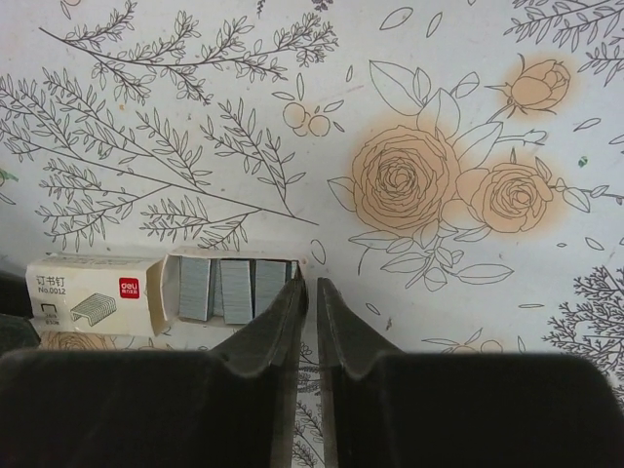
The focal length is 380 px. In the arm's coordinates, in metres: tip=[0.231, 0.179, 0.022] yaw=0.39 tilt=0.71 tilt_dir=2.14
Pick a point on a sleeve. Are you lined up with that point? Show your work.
Sleeve: at (93, 292)
Going straight down, the gripper lands at: (308, 287)
Error right in the picture ≈ -0.087 m
Error up in the picture ≈ -0.004 m
Picture right, in the arm's axes = (cos(yaw), sin(yaw)) = (cos(0.39), sin(0.39)) = (0.925, 0.380)
Picture up, in the arm's axes = (-sin(yaw), cos(yaw)) = (-0.380, 0.925)
Move = error right × picture right + error up × picture up = -0.087 × (0.925, 0.380) + (-0.004) × (-0.380, 0.925) = (-0.079, -0.037) m
Target = tip + move = (0.231, 0.179) + (-0.079, -0.037) = (0.152, 0.142) m
Distance to move = √((-0.079)² + (-0.037)²) = 0.087 m
Lined up (within 0.02 m)? 0.087 ≥ 0.02, so no
